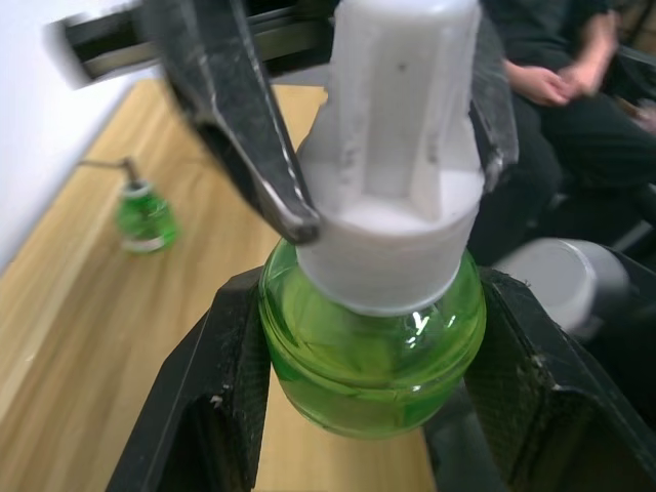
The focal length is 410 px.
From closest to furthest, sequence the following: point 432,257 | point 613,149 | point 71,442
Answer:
point 432,257 < point 71,442 < point 613,149

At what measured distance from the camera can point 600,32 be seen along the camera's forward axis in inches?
34.55

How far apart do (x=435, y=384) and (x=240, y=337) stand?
0.033 metres

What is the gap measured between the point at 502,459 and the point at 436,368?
20 mm

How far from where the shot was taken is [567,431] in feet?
0.194

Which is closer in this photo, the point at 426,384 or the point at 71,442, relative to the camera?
the point at 426,384

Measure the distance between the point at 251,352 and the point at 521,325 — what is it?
45 mm

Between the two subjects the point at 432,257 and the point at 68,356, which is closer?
the point at 432,257

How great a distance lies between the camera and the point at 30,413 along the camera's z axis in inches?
8.25

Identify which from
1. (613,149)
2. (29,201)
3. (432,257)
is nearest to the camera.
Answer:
(432,257)

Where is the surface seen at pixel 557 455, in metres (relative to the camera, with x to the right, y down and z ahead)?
(0.035, 0.032, 0.061)

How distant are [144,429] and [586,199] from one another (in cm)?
101.4

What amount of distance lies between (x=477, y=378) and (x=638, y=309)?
0.293 metres

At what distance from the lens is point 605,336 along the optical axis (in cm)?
30.7

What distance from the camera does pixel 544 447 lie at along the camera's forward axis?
0.202ft

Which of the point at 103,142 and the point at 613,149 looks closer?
the point at 103,142

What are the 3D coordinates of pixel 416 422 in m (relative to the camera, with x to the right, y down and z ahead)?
(0.016, 0.032, 0.073)

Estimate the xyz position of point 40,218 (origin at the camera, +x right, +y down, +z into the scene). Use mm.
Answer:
(-234, -21, 325)

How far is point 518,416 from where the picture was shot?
6.4 centimetres

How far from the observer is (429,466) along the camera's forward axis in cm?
20.9

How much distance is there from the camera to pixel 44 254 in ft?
0.965

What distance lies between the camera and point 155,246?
30.0 cm

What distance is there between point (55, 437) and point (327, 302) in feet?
0.702
